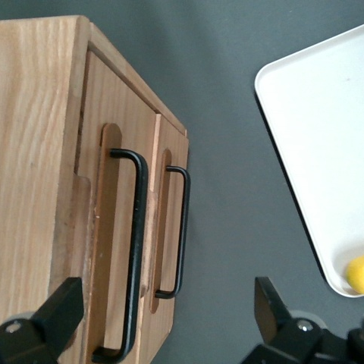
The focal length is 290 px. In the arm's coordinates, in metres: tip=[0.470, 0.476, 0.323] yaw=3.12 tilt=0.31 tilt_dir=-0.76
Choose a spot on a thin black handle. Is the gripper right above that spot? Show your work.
Thin black handle: at (136, 250)
Where the gripper would land: (227, 228)
Error right in the picture ≈ -0.043 m
Error up in the picture ≈ 0.006 m (as if seen from straight overhead; perspective puts the point's pixel below the landing spot)
Picture right, in the arm's axes = (cos(yaw), sin(yaw)) = (cos(3.12), sin(3.12)) = (-1.000, 0.022)
Picture up, in the arm's axes = (-sin(yaw), cos(yaw)) = (-0.022, -1.000)
Move = error right × picture right + error up × picture up = -0.043 × (-1.000, 0.022) + 0.006 × (-0.022, -1.000) = (0.043, -0.007) m
Target = tip + move = (0.470, 0.476) + (0.043, -0.007) = (0.513, 0.469) m
Length of the move = √(0.043² + (-0.007)²) = 0.044 m
Lined up (within 0.02 m)? 0.044 ≥ 0.02, so no
